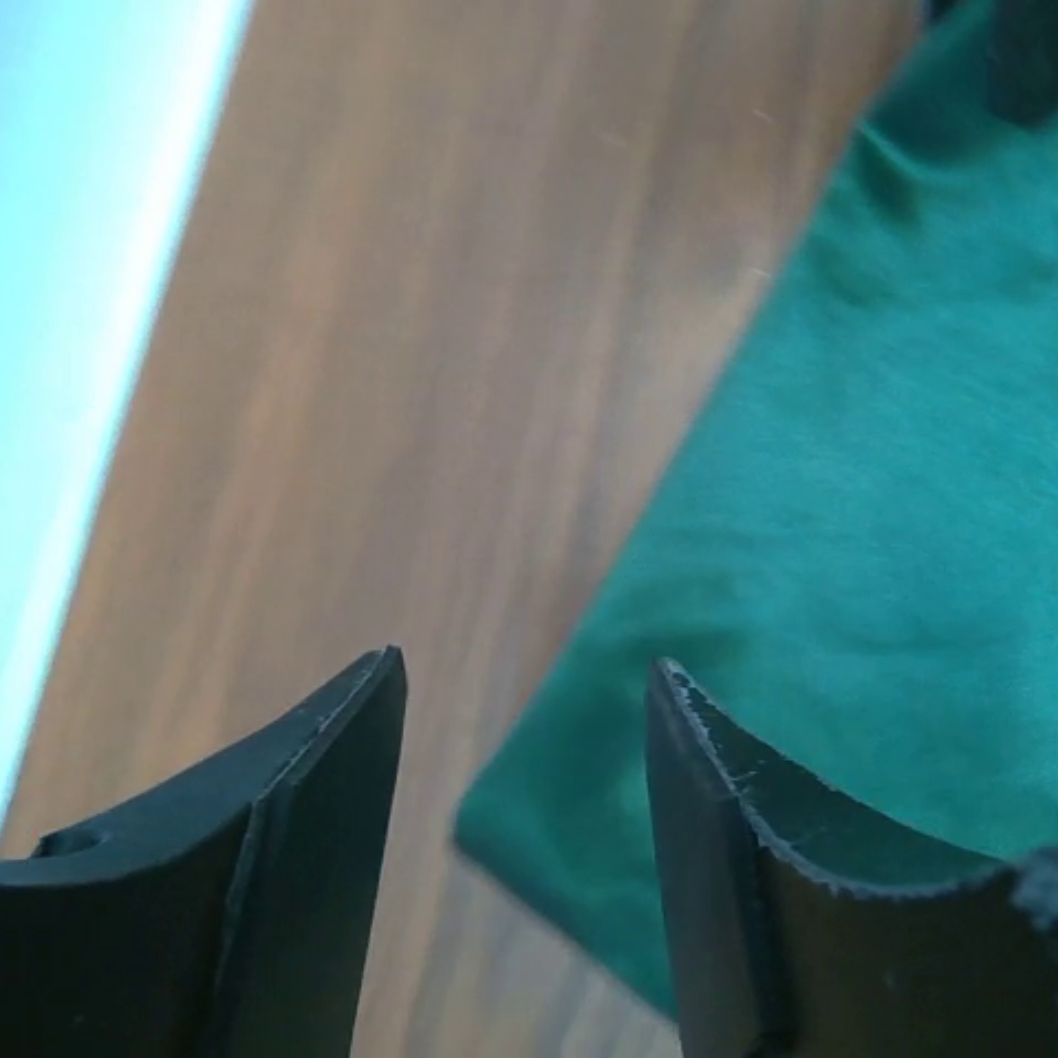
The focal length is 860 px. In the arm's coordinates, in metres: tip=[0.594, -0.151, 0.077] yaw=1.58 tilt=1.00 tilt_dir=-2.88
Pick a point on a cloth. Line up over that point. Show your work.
Cloth: at (944, 541)
Spot straight below the gripper: (611, 666)
Gap right in the image ≈ 0.071 m
Gap up in the image ≈ 0.027 m
Image right, in the arm's axes = (cos(yaw), sin(yaw)) = (cos(1.58), sin(1.58)) = (-0.009, 1.000)
Image up, in the arm's axes = (-sin(yaw), cos(yaw)) = (-1.000, -0.009)
Move = gap right · image right + gap up · image up = 0.071 · (-0.009, 1.000) + 0.027 · (-1.000, -0.009) = (-0.028, 0.071) m
Goal = tip + move = (0.594, -0.151) + (-0.028, 0.071) = (0.566, -0.080) m
Length of the move = √((-0.028)² + 0.071²) = 0.076 m
Lined up already (within 0.02 m)? 0.076 ≥ 0.02, so no
